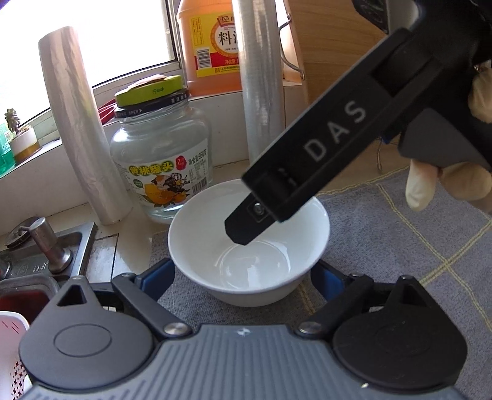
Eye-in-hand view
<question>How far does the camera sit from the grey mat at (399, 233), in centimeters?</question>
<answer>Around 19.0 cm</answer>
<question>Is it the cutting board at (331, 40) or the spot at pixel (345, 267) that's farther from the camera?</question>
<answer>The cutting board at (331, 40)</answer>
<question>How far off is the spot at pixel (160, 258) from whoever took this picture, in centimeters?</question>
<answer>Around 20.2 cm</answer>
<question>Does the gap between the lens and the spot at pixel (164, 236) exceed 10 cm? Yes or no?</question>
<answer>Yes</answer>
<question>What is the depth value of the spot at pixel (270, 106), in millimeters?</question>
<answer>Around 233 mm</answer>
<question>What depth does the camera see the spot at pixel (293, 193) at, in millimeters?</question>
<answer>Around 63 mm</answer>
